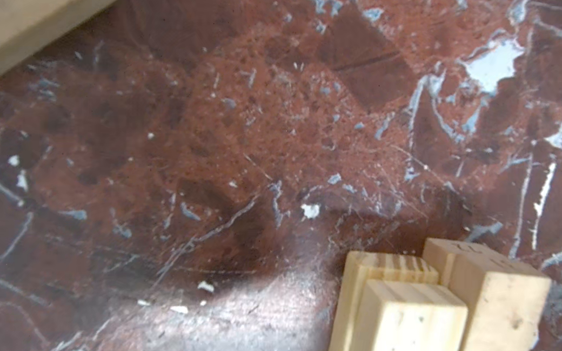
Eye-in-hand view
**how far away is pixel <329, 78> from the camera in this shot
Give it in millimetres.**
about 117 mm

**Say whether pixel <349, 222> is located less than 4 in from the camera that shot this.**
nope

